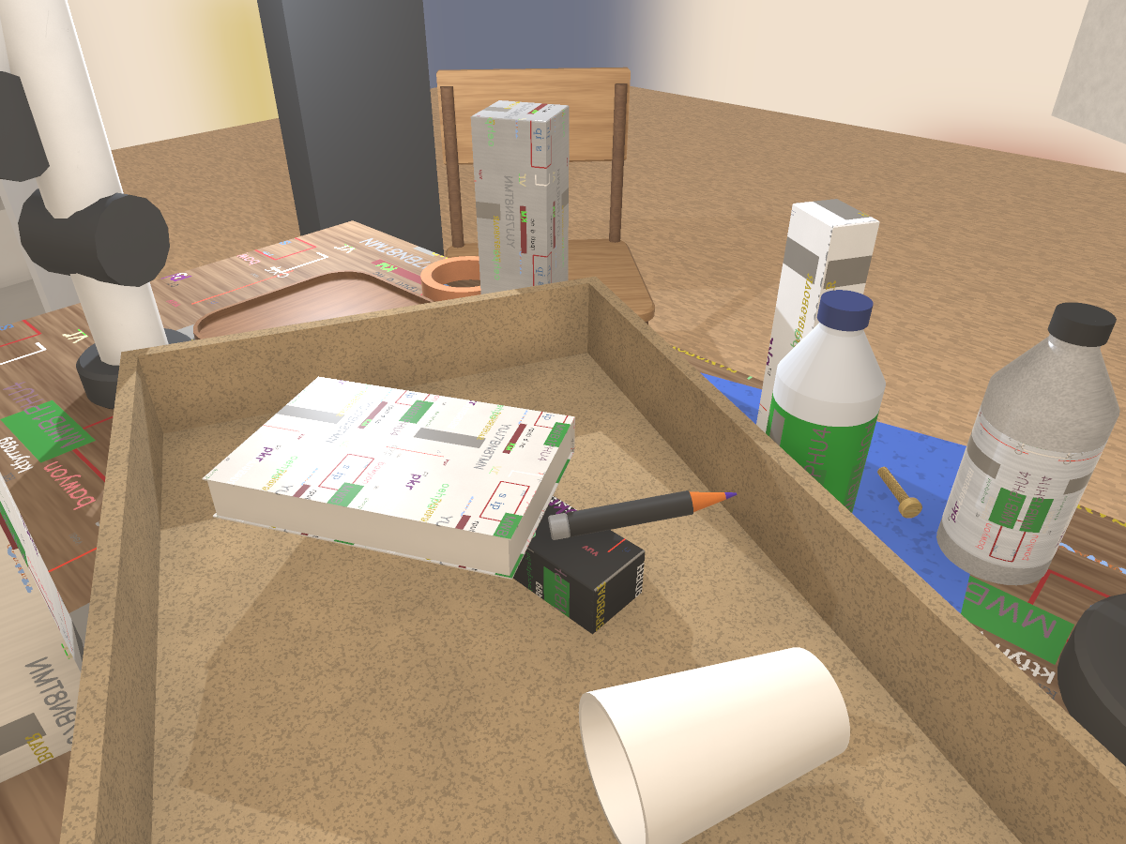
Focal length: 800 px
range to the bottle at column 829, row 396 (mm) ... 477
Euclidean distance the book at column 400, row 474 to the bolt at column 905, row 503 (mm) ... 351
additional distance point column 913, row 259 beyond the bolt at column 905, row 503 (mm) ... 2500
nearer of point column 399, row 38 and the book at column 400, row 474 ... book at column 400, row 474
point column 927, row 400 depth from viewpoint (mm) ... 2208
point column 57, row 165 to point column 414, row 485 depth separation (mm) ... 104
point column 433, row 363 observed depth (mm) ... 711
